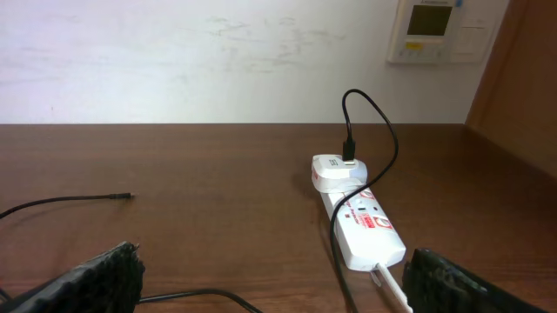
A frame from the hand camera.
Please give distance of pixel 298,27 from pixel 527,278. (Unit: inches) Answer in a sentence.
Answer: I get 19.7 inches.
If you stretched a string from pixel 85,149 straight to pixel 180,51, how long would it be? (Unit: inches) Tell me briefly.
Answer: Somewhere around 9.7 inches.
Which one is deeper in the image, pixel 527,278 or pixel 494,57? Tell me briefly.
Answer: Pixel 494,57.
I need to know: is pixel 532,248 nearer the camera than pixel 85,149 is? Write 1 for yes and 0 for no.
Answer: 1
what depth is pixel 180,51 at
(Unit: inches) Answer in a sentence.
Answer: It's about 21.1 inches away.
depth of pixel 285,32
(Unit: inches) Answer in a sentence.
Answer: The depth is 21.3 inches.
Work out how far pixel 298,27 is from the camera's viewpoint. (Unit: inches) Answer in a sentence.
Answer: The depth is 21.2 inches.
